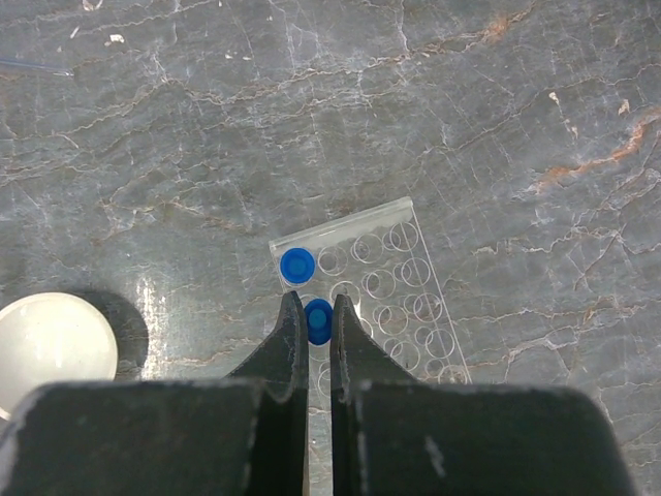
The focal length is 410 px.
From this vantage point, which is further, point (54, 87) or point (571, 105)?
point (571, 105)

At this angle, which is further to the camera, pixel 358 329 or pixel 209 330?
pixel 209 330

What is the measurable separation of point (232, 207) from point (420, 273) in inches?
4.53

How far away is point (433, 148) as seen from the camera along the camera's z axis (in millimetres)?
243

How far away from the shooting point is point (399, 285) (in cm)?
23.5

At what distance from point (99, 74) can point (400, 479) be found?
0.878 ft

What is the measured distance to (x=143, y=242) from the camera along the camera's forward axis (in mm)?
224

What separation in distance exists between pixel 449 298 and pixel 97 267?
0.657 feet

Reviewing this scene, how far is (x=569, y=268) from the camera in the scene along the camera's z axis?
0.804 feet

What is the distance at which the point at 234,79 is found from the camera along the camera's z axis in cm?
23.5

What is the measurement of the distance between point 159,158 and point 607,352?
29.0 centimetres

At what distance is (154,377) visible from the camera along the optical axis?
0.219 metres

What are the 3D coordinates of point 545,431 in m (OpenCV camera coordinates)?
(0.017, 0.015, 0.032)

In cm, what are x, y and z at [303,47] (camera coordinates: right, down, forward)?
(-1.5, -12.1, 24.0)

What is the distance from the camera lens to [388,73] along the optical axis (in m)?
0.244

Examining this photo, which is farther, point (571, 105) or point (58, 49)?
point (571, 105)

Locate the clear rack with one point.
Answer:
(403,300)

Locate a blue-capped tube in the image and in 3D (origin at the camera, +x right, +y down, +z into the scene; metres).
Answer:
(318, 322), at (-0.003, 0.021, 0.116)

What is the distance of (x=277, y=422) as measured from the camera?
0.044m
